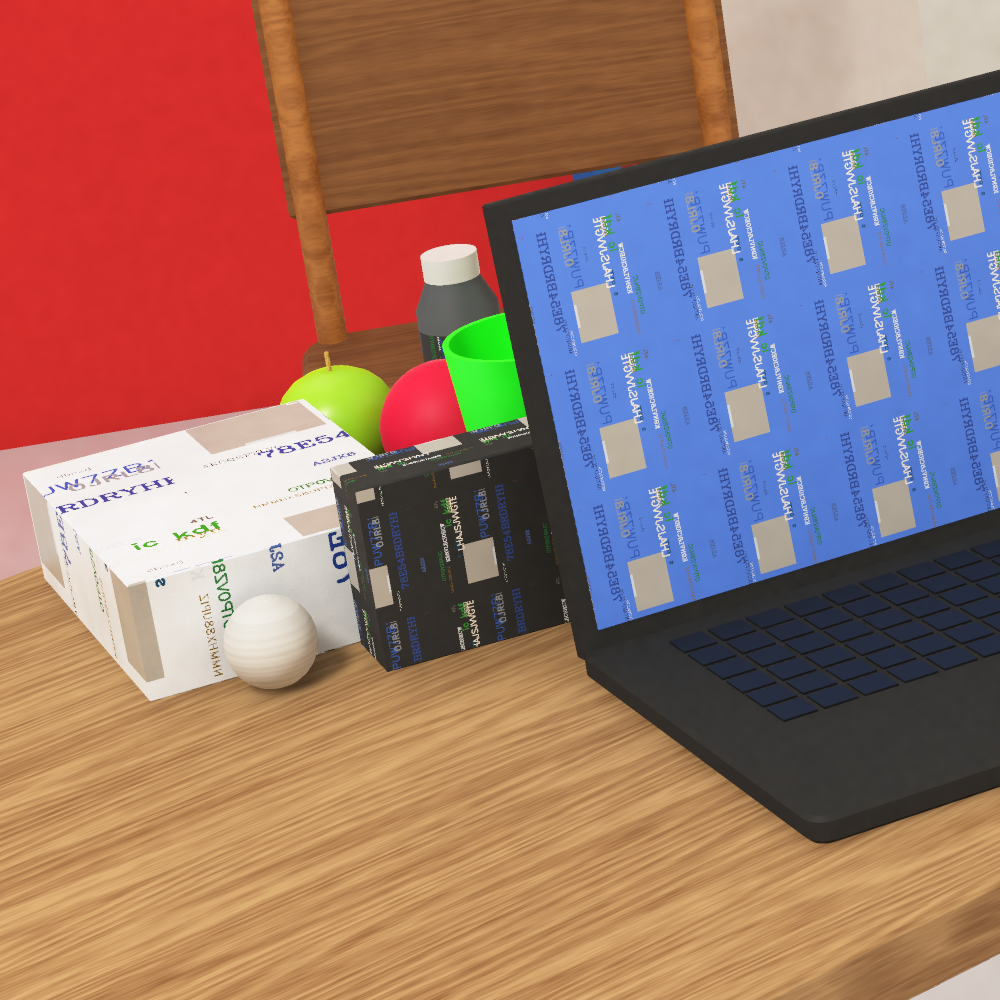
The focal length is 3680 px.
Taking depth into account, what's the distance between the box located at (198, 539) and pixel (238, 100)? 2.99 m
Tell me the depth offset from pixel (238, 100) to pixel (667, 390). -3.02 m
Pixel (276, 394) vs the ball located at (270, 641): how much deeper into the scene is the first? 3.13 m
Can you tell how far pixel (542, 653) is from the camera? 1.66 m
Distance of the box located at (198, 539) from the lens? 1.70 m
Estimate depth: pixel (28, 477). 1.82 m
